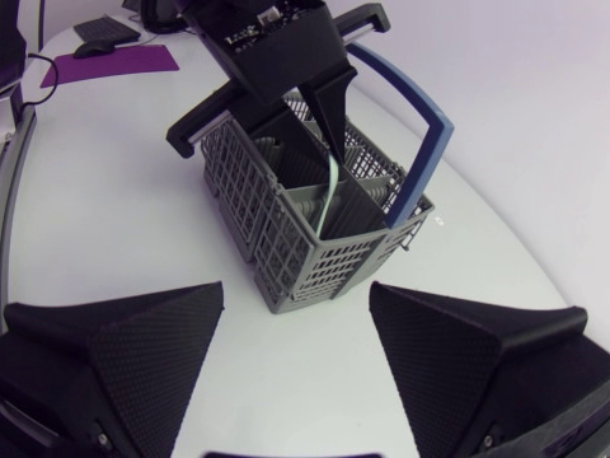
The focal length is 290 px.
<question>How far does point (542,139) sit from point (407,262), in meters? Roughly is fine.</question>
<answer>0.49</answer>
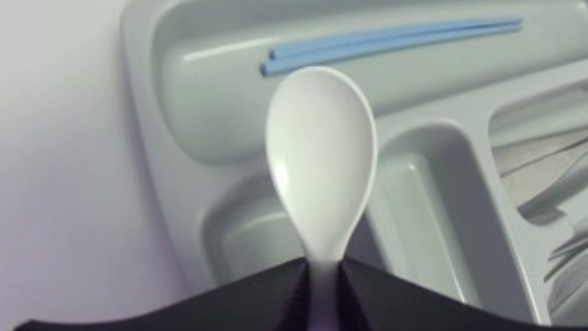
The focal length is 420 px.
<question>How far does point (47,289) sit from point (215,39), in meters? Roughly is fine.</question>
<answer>0.14</answer>
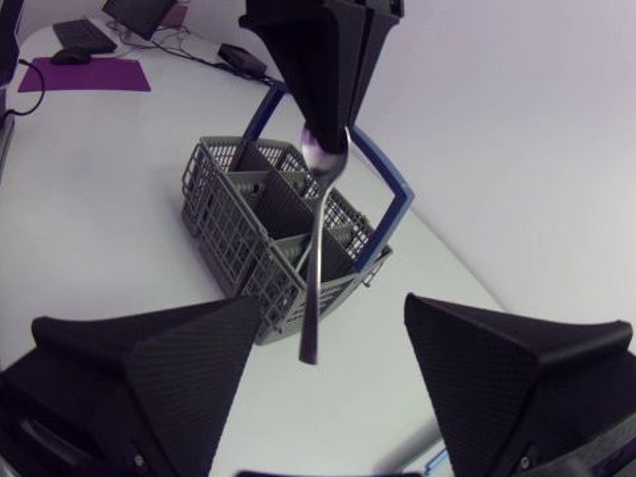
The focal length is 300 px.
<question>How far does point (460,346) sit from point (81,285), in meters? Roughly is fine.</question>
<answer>0.33</answer>
